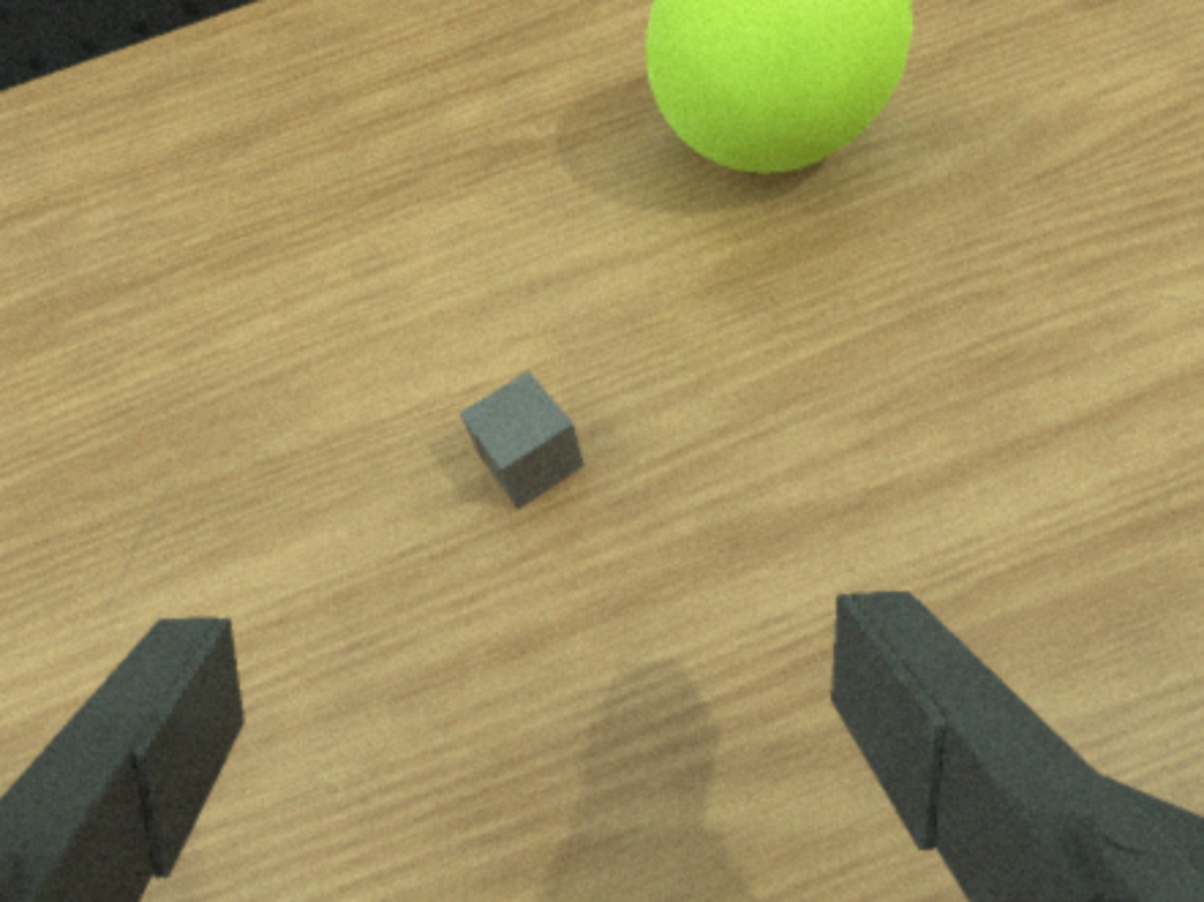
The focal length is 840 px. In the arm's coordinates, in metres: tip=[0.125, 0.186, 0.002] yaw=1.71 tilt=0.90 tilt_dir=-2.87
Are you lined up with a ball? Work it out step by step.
Ball: pixel (777, 34)
Spot straight below the gripper: (583, 746)
Offset right in the image ≈ 0.062 m
Offset up in the image ≈ 0.137 m
Image right, in the arm's axes = (cos(yaw), sin(yaw)) = (cos(1.71), sin(1.71)) = (-0.139, 0.990)
Image up, in the arm's axes = (-sin(yaw), cos(yaw)) = (-0.990, -0.139)
Move = offset right · image right + offset up · image up = 0.062 · (-0.139, 0.990) + 0.137 · (-0.990, -0.139) = (-0.144, 0.042) m
New position = tip + move = (0.125, 0.186) + (-0.144, 0.042) = (-0.019, 0.228) m
Distance to move = √((-0.144)² + 0.042²) = 0.150 m
Lined up (within 0.02 m)? 0.150 ≥ 0.02, so no
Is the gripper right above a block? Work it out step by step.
Block: pixel (524, 440)
Spot straight below the gripper: (583, 746)
Offset right in the image ≈ -0.006 m
Offset up in the image ≈ 0.058 m
Image right, in the arm's axes = (cos(yaw), sin(yaw)) = (cos(1.71), sin(1.71)) = (-0.139, 0.990)
Image up, in the arm's axes = (-sin(yaw), cos(yaw)) = (-0.990, -0.139)
Move = offset right · image right + offset up · image up = -0.006 · (-0.139, 0.990) + 0.058 · (-0.990, -0.139) = (-0.057, -0.014) m
New position = tip + move = (0.125, 0.186) + (-0.057, -0.014) = (0.068, 0.172) m
Distance to move = √((-0.057)² + (-0.014)²) = 0.059 m
Lined up (within 0.02 m)? 0.059 ≥ 0.02, so no
